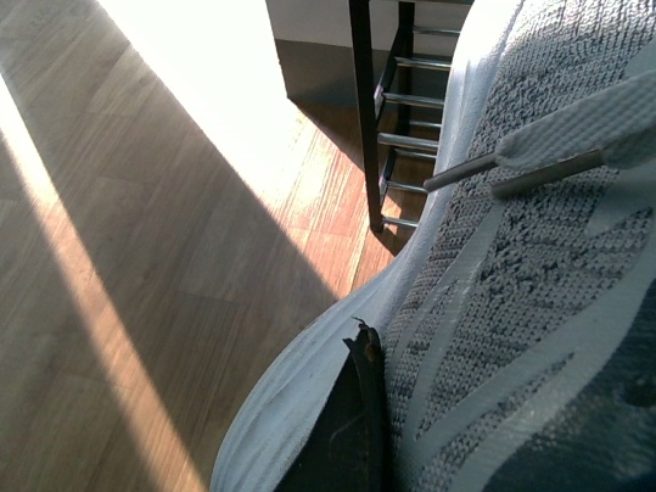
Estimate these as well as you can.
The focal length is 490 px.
Prompt: Of the point at (214,430) and the point at (310,468), which sits deeper in the scene?
1) the point at (214,430)
2) the point at (310,468)
Response: 1)

Prompt: What is the distance between the camera and the point at (637,272)?
1) 71 mm
2) 237 mm
3) 130 mm
Response: 1)

Prompt: What's the camera depth reading for the point at (83,421)?
1) 604 mm
2) 1164 mm
3) 4327 mm
4) 2245 mm
Response: 1)

Prompt: How far back from the lens is the point at (404,408)?
1) 121 mm
2) 76 mm
3) 195 mm
Response: 2)

Prompt: Distance, the point at (214,430) to the point at (637,272)?
1) 266 mm
2) 122 mm
3) 1249 mm
4) 576 mm
Response: 4)

Prompt: Give me the range from the camera to the point at (544,362).
1) 310 mm
2) 147 mm
3) 70 mm
4) 653 mm
Response: 3)

Prompt: Using depth, how far is the point at (544,362) from the point at (83,421)?
1) 467 mm
2) 660 mm
3) 935 mm
4) 330 mm
Response: 2)

Prompt: 50 mm — is the point at (500,386) closer than that to the camera?
1) Yes
2) No
Response: 2)

